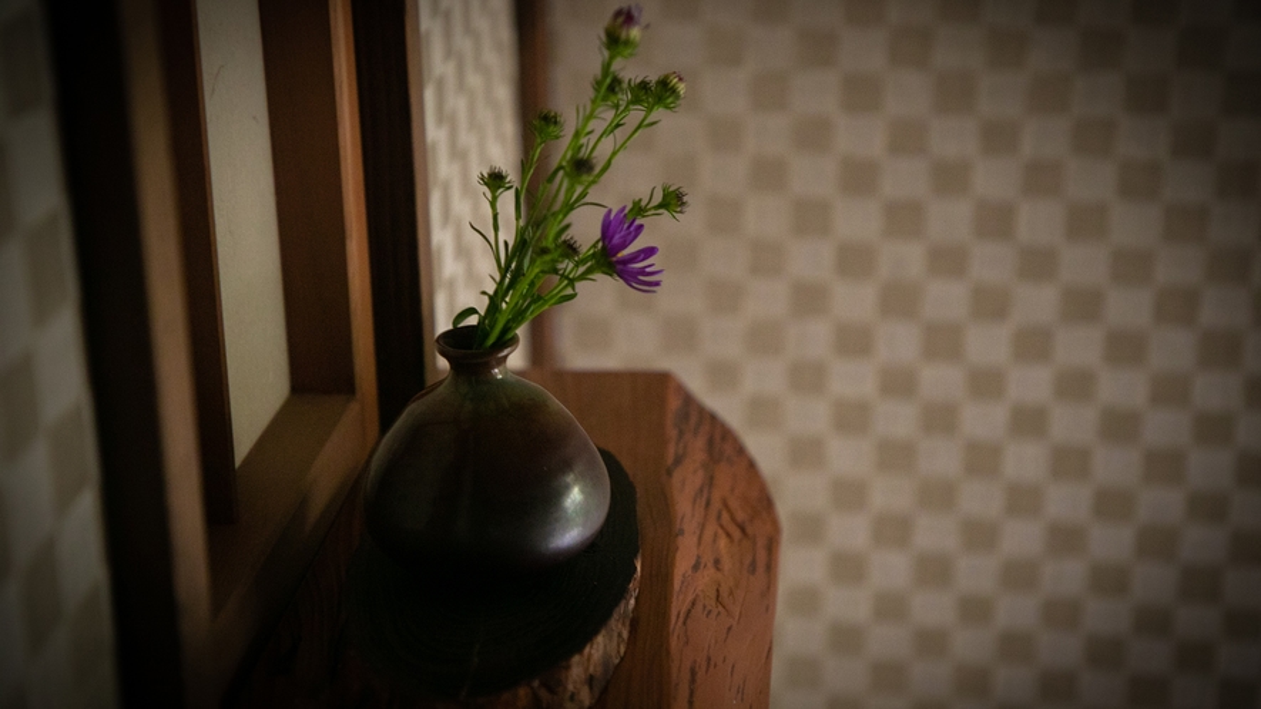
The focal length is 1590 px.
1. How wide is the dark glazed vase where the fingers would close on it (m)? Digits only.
0.100
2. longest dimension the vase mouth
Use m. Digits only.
0.032
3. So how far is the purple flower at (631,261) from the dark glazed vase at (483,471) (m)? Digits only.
0.105
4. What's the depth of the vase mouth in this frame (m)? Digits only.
0.666
